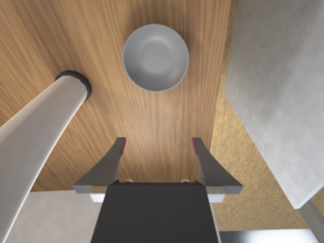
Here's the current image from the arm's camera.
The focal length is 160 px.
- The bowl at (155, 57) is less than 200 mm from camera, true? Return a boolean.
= false
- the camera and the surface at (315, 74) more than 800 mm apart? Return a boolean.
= false
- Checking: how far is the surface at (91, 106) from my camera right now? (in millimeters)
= 473
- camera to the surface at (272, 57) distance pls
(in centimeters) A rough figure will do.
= 72
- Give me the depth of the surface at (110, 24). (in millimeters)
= 338
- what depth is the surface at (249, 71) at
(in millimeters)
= 941
